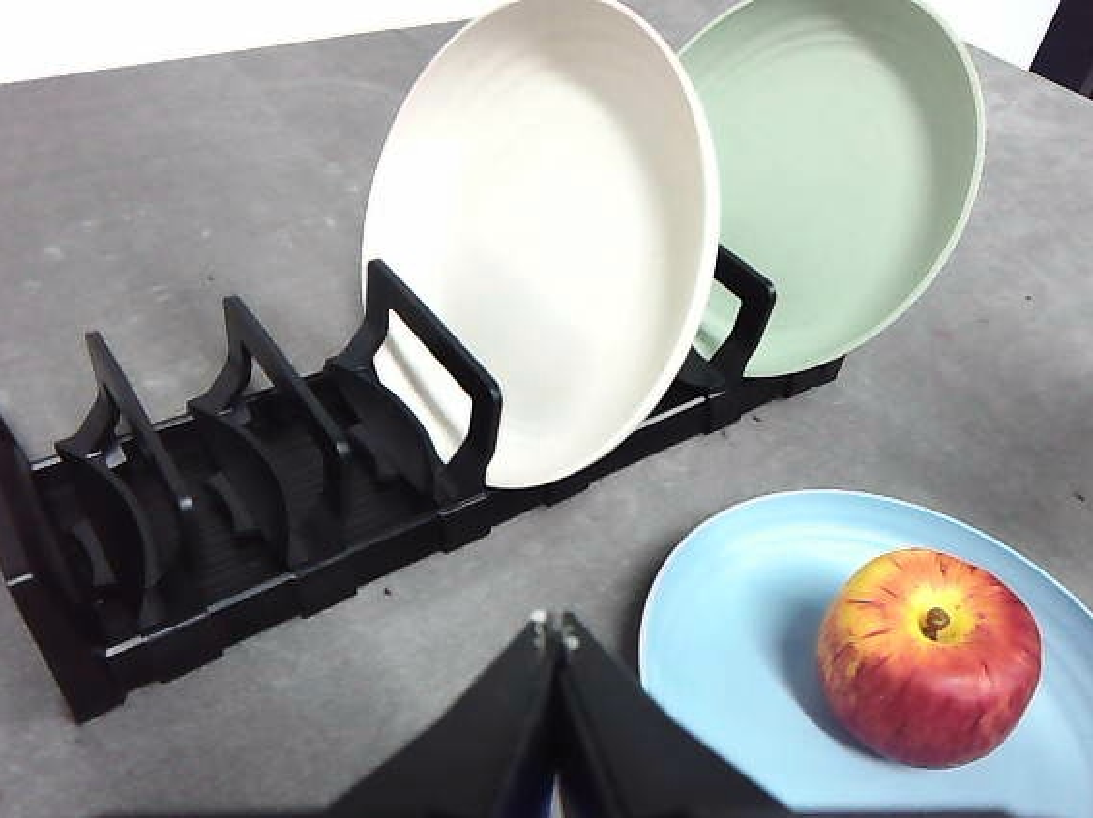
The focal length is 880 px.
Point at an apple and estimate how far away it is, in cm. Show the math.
Position in the image: (929, 646)
Endpoints: (880, 753), (974, 565)
Span in the image = sqrt((974 - 880)^2 + (753 - 565)^2) = 210 px
Real span: about 7.4 cm
Distance from the camera = focal length * real span / span in the image = 880 * 7.4 / 210 = 31.0 cm
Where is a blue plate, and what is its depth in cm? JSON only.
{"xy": [743, 590], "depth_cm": 37.1}
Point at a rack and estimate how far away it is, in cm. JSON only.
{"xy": [155, 542], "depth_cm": 33.6}
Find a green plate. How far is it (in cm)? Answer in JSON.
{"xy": [842, 105], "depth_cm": 44.0}
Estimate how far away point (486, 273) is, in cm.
40.5
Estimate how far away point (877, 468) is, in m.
0.443
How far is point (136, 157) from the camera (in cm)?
57.0
